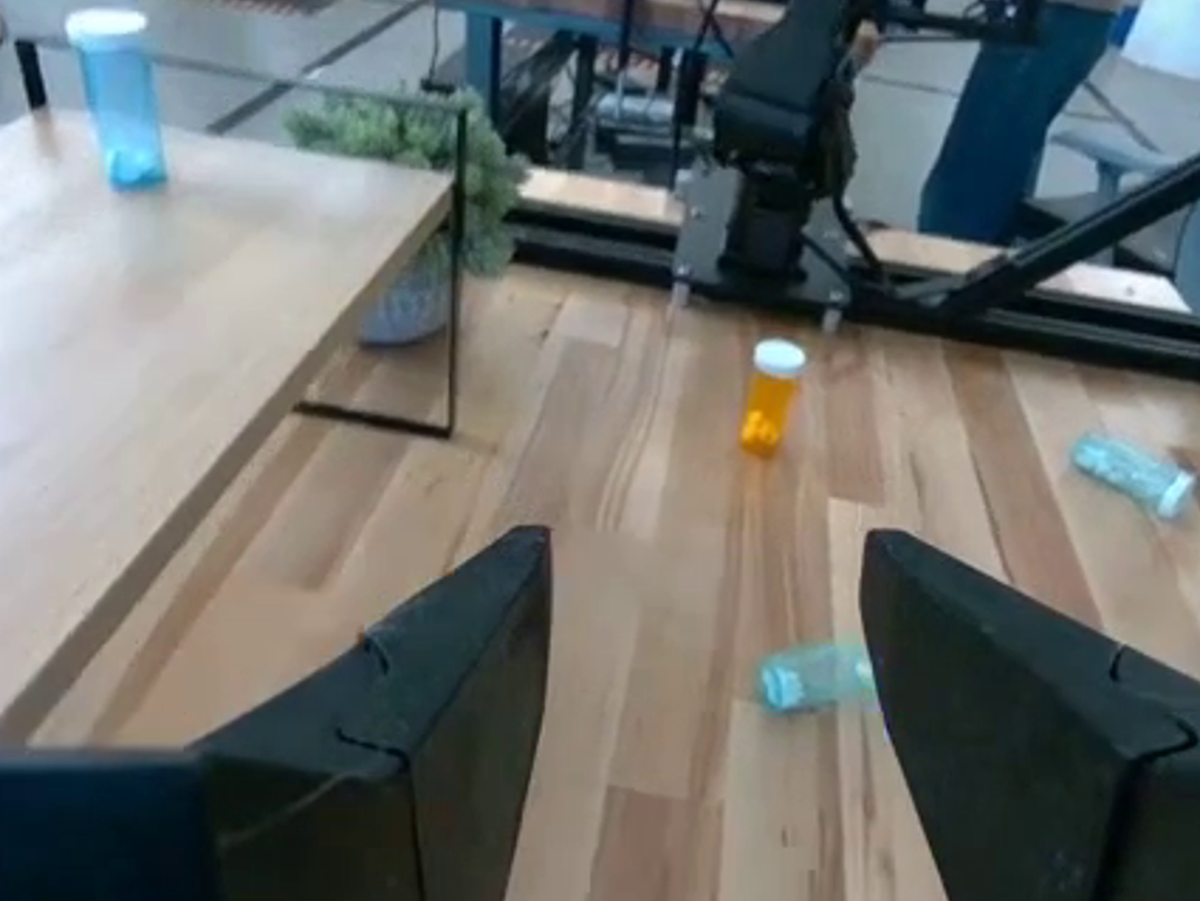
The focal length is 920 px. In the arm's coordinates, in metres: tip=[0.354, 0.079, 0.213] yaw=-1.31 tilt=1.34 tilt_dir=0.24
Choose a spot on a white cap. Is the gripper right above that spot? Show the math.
White cap: at (100, 26)
Spot straight below the gripper: below the image
Error right in the image: about -0.215 m
Error up in the image: about 0.281 m
Image right, in the arm's axes = (cos(yaw), sin(yaw)) = (cos(-1.31), sin(-1.31)) = (0.258, -0.966)
Image up, in the arm's axes = (-sin(yaw), cos(yaw)) = (0.966, 0.258)
Move = error right * image right + error up * image up = -0.215 * (0.258, -0.966) + 0.281 * (0.966, 0.258) = (0.216, 0.280) m
Target = tip + move = (0.354, 0.079) + (0.216, 0.280) = (0.570, 0.359) m
Distance to move = sqrt(0.216^2 + 0.280^2) = 0.354 m
Lined up (within 0.02 m)? 0.354 >= 0.02, so no
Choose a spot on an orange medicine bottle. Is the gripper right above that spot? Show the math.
Orange medicine bottle: at (777, 351)
Spot straight below the gripper: below the image
Error right in the image: about 0.080 m
Error up in the image: about 0.351 m
Image right, in the arm's axes = (cos(yaw), sin(yaw)) = (cos(-1.31), sin(-1.31)) = (0.258, -0.966)
Image up, in the arm's axes = (-sin(yaw), cos(yaw)) = (0.966, 0.258)
Move = error right * image right + error up * image up = 0.080 * (0.258, -0.966) + 0.351 * (0.966, 0.258) = (0.360, 0.013) m
Target = tip + move = (0.354, 0.079) + (0.360, 0.013) = (0.714, 0.092) m
Distance to move = sqrt(0.360^2 + 0.013^2) = 0.360 m
Lined up (within 0.02 m)? 0.360 >= 0.02, so no
